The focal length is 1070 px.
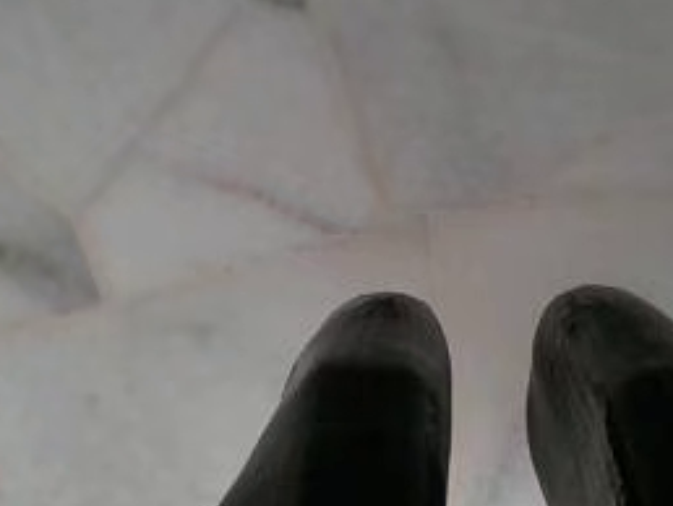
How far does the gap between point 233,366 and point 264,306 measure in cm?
4.6

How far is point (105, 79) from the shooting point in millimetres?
739

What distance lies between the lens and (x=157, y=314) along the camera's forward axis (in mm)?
733

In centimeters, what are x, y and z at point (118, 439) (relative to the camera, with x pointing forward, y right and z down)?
(74.0, -15.0, 12.9)

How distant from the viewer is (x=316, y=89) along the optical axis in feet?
2.317

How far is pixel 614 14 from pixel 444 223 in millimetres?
172

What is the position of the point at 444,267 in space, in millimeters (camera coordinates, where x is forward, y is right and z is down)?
(689, 70, 10)

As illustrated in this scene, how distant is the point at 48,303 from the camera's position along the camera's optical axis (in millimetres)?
750

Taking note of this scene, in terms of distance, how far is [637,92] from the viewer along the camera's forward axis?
0.663 metres

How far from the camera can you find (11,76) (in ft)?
2.477

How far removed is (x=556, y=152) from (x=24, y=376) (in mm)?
397

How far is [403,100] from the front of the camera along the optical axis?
0.694 m

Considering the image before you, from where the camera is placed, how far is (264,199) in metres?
0.715

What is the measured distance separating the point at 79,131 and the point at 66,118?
0.013 m

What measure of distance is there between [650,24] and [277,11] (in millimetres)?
244

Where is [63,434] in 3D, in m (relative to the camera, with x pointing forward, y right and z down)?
(0.749, -0.189, 0.126)

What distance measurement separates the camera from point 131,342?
0.737 m

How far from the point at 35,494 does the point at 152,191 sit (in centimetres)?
22.8
